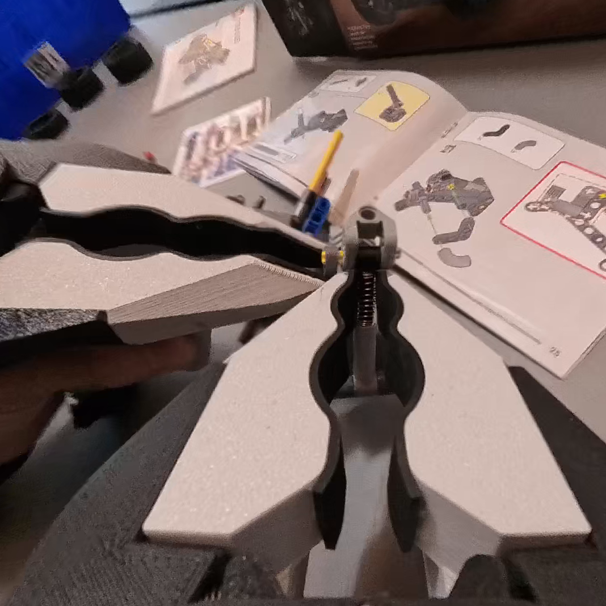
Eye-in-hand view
- Give me the depth of pixel (39, 336).
- 13.4 cm or so.
- Give me the depth of pixel (399, 113).
- 25.9 cm or so.
- Give me the depth of pixel (226, 179).
- 32.7 cm or so.
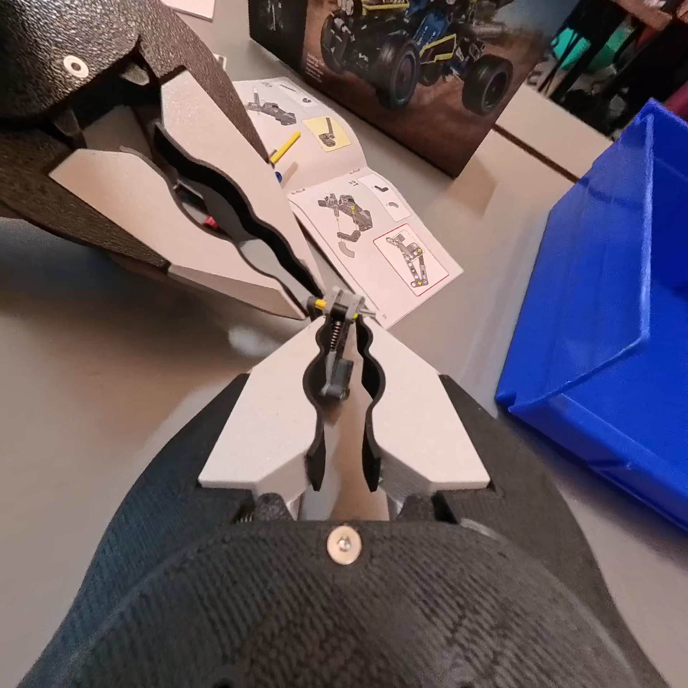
- Give me the depth of the open instruction booklet at (372, 230).
- 24.0 cm or so.
- Give me the depth of pixel (306, 311).
- 15.3 cm or so.
- Give me the depth of the loose yellow axle at (285, 147).
- 21.2 cm or so.
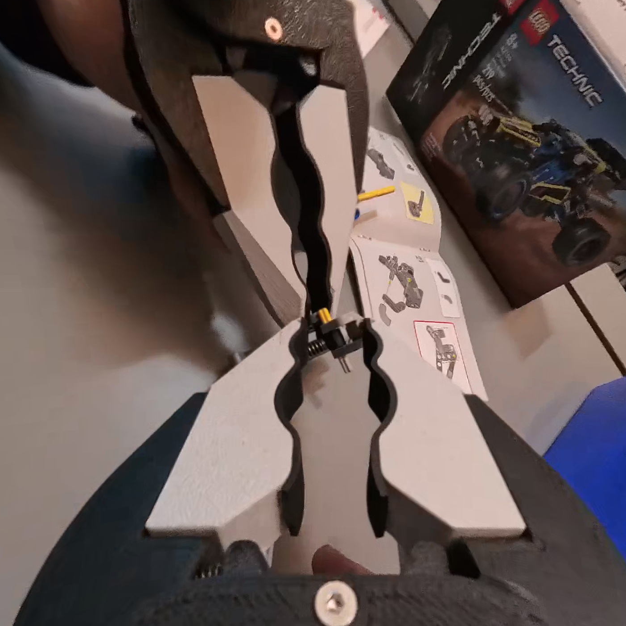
- Give me the depth of the yellow pin at (326, 315).
- 15.7 cm or so.
- Give me the depth of pixel (225, 319).
- 19.4 cm or so.
- Give me the depth of the assembly at (343, 335).
- 15.4 cm or so.
